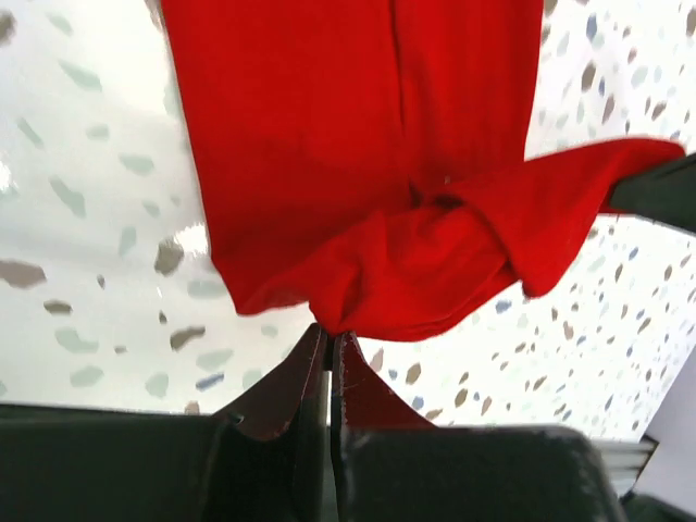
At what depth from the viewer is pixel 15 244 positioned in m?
0.18

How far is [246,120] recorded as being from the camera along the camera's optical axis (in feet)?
0.66

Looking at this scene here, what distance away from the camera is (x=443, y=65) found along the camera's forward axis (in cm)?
24.4

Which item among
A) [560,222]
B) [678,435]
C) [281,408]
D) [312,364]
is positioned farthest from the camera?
[678,435]

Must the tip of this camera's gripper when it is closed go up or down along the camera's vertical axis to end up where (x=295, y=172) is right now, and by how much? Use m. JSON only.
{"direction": "up", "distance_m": 0.073}

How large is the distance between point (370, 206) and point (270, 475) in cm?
21.0

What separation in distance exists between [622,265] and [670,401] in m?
0.38

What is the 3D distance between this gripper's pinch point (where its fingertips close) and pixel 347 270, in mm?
24

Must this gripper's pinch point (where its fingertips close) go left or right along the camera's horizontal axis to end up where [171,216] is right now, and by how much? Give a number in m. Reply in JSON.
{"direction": "left", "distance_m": 0.081}

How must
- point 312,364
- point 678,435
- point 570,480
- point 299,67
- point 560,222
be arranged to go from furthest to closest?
point 678,435
point 299,67
point 560,222
point 312,364
point 570,480

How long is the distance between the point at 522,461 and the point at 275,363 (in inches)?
9.64

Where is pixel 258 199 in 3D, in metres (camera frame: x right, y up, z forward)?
(-0.049, 0.033, 0.217)

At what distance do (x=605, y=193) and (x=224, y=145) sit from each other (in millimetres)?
177

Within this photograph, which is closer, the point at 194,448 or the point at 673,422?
the point at 194,448

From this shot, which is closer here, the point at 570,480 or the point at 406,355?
the point at 570,480

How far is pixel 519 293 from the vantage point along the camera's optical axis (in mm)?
361

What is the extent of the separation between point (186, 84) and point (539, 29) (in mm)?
220

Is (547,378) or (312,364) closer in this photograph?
(312,364)

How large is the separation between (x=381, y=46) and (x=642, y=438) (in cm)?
72.2

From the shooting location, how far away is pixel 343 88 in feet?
0.72

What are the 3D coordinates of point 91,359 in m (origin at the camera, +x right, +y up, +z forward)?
(-0.131, -0.047, 0.209)

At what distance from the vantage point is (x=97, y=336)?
0.21 meters

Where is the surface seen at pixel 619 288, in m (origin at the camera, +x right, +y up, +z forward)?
(0.281, -0.026, 0.446)

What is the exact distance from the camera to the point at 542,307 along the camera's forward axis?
386 millimetres

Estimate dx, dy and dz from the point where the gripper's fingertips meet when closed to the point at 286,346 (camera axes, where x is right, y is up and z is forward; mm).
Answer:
(-34, -26, 115)

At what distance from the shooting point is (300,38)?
203 mm

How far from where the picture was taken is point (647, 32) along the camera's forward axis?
1.076 ft
